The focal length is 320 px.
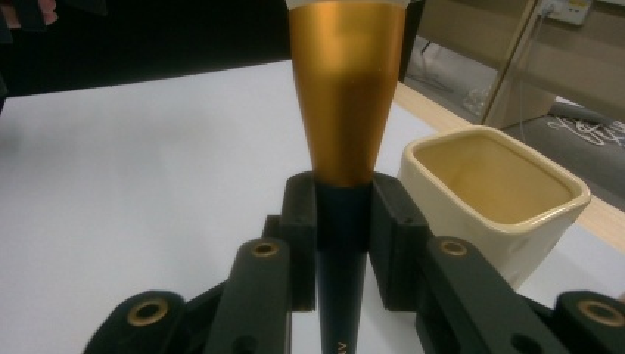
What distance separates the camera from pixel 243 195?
317 millimetres

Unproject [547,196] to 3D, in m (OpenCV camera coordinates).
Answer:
(0.143, 0.012, 0.192)

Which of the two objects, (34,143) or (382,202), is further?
(34,143)

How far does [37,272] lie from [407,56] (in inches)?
51.61

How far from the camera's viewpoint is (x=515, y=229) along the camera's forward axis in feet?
0.485

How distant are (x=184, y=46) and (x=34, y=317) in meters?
0.479

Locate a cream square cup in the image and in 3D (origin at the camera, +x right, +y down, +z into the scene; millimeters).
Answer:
[493, 193], at (129, 12, 228)

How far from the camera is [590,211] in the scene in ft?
1.128

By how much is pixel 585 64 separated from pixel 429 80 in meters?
1.206

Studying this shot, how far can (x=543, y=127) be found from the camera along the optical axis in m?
1.836

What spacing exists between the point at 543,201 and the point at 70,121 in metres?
0.501

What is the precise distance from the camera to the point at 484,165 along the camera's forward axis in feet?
0.745

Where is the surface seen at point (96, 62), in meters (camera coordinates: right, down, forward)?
(-0.340, -0.180, 0.502)

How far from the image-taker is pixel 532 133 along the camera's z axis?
1776mm

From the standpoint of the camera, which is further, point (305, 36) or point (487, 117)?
point (487, 117)

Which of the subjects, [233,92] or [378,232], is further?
[233,92]

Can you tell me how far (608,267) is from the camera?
269mm

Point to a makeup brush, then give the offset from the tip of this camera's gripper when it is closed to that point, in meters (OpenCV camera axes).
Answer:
(347, 96), offset (-0.001, -0.025, -0.037)

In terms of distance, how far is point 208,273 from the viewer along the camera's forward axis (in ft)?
0.814
